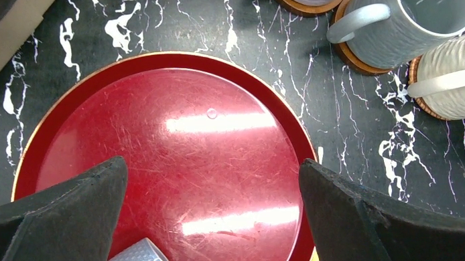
Horizontal direction the red tray at [173, 110] must be moved in the image to align with the gripper: right.
Horizontally in the image, the red tray at [173, 110] is, relative to the woven orange-brown coaster at [303, 10], to the left.
In the camera's frame, moving the bare woven coaster at [414, 70] to where the woven orange-brown coaster at [303, 10] is takes 15 cm to the left, 7 cm up and 3 cm back.
In this shot, the vertical image direction of the woven orange-brown coaster at [303, 10] with respect to the red tray at [173, 110] is up.
